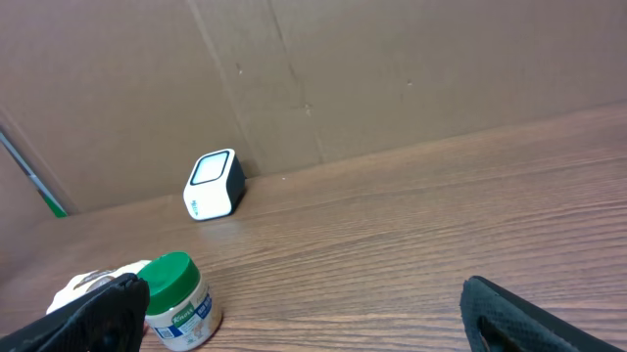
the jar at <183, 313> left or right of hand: Left.
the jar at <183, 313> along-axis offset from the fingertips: 15.0cm.
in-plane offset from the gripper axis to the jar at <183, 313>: 12.4cm to the left, 17.9cm down.
